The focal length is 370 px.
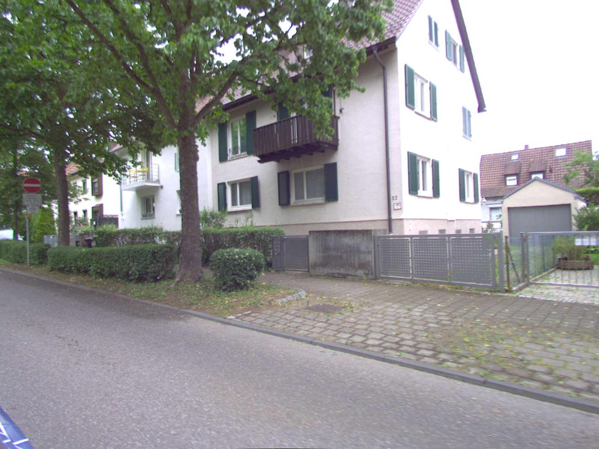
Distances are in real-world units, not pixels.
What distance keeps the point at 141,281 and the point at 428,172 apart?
10293 millimetres

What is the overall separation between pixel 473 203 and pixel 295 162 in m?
8.65

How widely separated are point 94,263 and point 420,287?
330 inches

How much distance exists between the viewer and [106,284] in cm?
925

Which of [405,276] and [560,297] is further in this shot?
[405,276]

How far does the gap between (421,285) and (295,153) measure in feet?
22.3

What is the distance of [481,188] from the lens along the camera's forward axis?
18.4 m

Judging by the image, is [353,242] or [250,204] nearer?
[353,242]

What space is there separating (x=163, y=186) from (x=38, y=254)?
848 centimetres

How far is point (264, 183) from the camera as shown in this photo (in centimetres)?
1594

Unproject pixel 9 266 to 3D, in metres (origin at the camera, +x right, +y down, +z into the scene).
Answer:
(-12.02, 1.68, 15.09)

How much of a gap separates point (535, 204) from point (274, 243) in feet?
53.3

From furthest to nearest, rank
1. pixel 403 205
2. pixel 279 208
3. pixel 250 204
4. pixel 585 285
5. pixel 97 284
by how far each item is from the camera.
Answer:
pixel 250 204
pixel 279 208
pixel 403 205
pixel 97 284
pixel 585 285

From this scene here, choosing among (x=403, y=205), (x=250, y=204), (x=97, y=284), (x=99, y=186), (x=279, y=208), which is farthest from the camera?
(x=99, y=186)

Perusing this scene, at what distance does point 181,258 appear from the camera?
7993 mm

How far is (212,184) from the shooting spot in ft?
60.3

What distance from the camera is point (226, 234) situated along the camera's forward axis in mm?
13253

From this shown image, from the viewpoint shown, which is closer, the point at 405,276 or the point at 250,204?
the point at 405,276

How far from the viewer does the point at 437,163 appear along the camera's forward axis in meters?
14.0

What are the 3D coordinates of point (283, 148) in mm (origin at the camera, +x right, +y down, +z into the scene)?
(-605, -2699, 13597)

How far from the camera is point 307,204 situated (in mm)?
14546

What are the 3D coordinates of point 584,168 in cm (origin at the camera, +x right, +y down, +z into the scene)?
(2045, -389, 2754)

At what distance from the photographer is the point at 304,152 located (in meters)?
13.3
